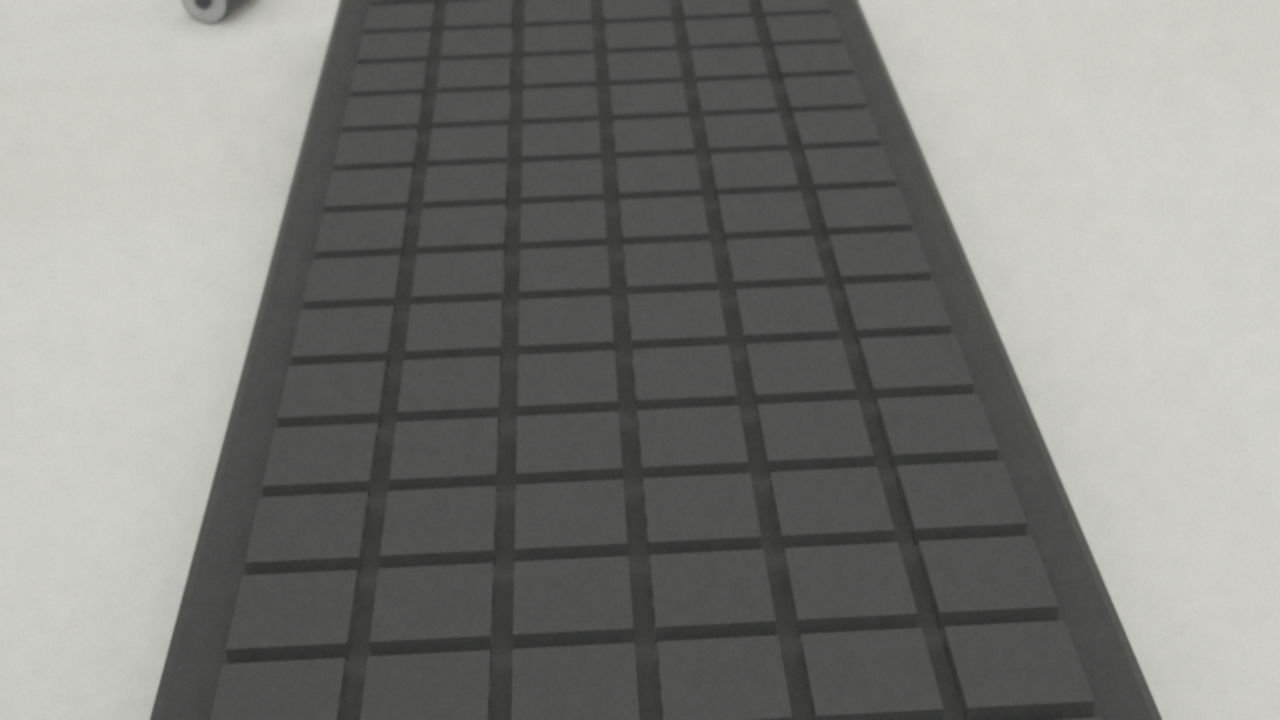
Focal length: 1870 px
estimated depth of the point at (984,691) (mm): 236
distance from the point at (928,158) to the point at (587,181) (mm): 87
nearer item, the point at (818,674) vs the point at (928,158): point at (818,674)
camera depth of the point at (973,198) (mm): 395
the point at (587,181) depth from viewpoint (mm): 368
